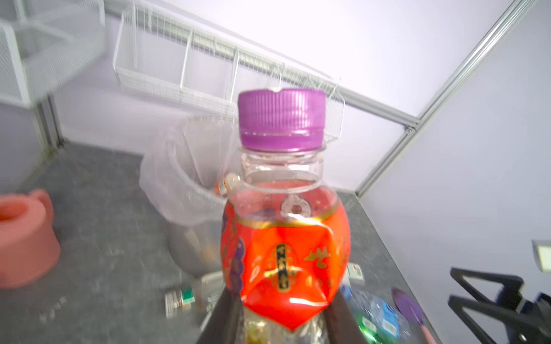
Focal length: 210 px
Which one is deeper in the image, pixel x=176, y=21 or pixel x=458, y=195?
Pixel x=458, y=195 is farther.
How far would I have to move to get from pixel x=414, y=109 to pixel x=141, y=237 in a straight line in millimetres?
995 millimetres
Pixel x=414, y=109 is how far from the camera in millimetres?
It's about 805 millimetres away.
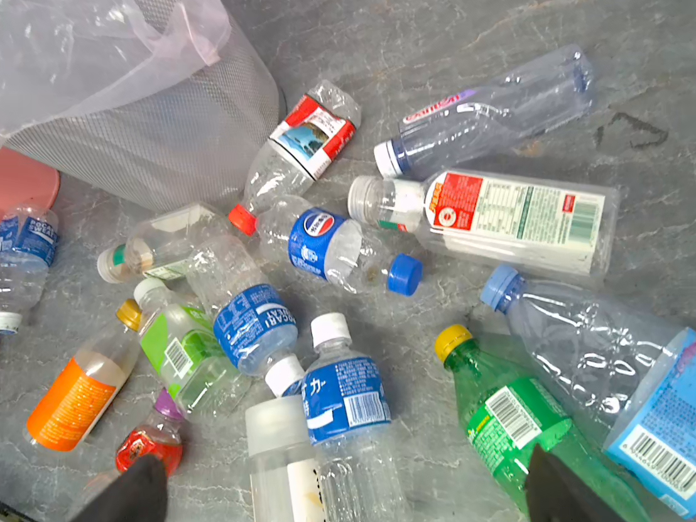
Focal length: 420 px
Which one is deeper in the image, pixel x=149, y=139 or pixel x=545, y=458?
Pixel x=149, y=139 is farther.
How far would I have to move to get from pixel x=162, y=229 to pixel x=149, y=139 in a straight line in millimetres?
114 millimetres
Pixel x=22, y=470 is how far from the camera in millimetres?
It's about 516 millimetres away.
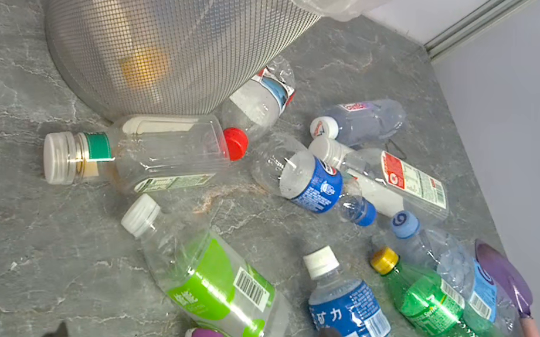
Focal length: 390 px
Which one is deeper in the image, pixel x=4, y=24 or pixel x=518, y=143?
Pixel x=518, y=143 is farther.
How far would I have to move to get from pixel x=518, y=143 to pixel x=23, y=140 in a straight line in millimetres?
892 millimetres
Pixel x=158, y=237 is how far from the camera in millimetres?
It's about 325 millimetres away.
